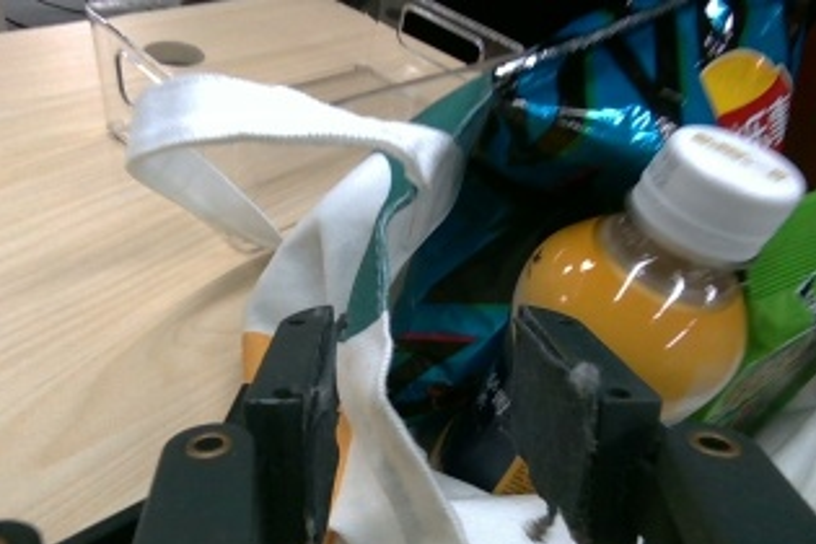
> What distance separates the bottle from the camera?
approximately 0.135 metres
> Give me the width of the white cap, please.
approximately 0.029 metres
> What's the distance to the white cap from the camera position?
approximately 0.116 metres
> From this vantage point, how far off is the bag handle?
approximately 0.157 metres
